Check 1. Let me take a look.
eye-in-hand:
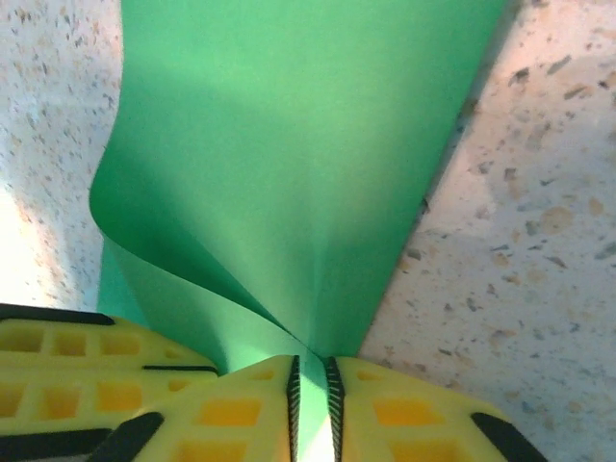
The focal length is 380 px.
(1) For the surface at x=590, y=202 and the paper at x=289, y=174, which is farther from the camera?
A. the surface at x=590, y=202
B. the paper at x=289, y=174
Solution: B
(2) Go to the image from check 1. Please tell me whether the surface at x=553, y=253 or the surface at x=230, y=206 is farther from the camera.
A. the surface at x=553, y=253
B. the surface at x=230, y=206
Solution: B
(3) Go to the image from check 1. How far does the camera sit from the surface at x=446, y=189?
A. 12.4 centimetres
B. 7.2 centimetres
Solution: B
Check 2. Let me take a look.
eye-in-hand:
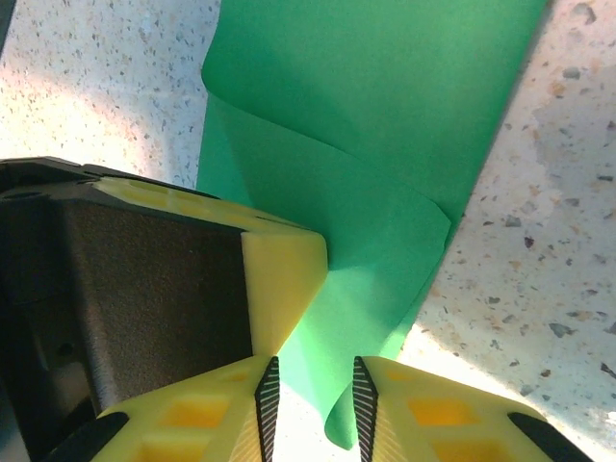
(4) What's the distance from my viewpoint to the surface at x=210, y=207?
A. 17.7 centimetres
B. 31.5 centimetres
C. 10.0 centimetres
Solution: C
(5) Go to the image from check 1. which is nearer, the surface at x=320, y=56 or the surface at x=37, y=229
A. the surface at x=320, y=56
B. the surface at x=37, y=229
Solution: A
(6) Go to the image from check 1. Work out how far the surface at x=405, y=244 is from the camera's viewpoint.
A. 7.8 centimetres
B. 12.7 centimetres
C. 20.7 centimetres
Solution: A
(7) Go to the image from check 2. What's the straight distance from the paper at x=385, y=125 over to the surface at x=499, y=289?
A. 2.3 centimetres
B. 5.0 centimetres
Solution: B
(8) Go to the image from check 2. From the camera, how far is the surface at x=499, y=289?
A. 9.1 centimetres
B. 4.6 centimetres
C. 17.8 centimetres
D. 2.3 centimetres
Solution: A
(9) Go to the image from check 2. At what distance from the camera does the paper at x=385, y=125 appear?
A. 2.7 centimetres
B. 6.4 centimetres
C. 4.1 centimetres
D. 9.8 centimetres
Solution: D
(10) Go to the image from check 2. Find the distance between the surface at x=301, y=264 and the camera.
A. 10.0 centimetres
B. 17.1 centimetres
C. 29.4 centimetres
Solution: A
